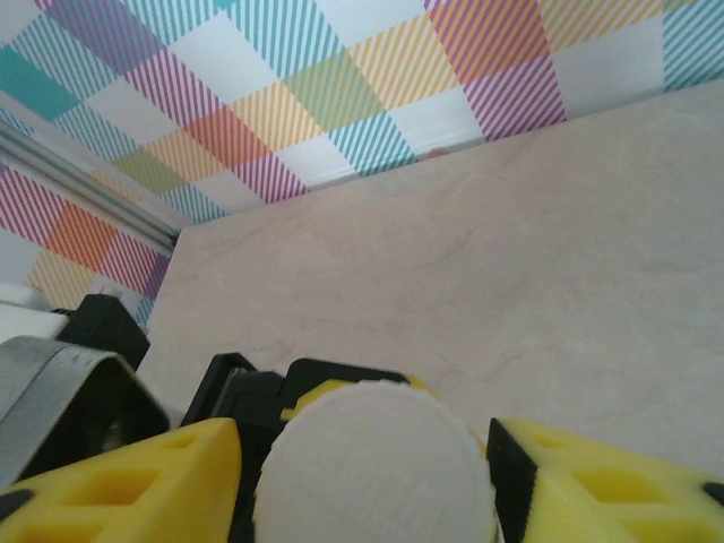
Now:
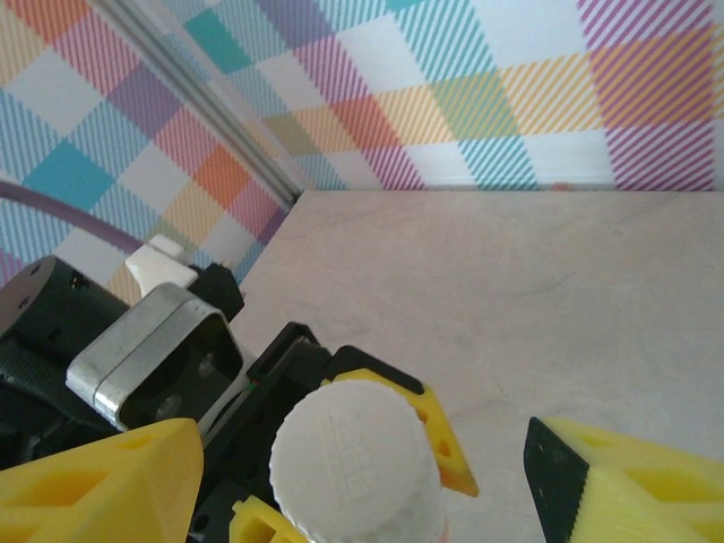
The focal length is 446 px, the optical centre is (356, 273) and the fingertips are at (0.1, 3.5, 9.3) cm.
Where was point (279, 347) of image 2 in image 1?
[211, 390]
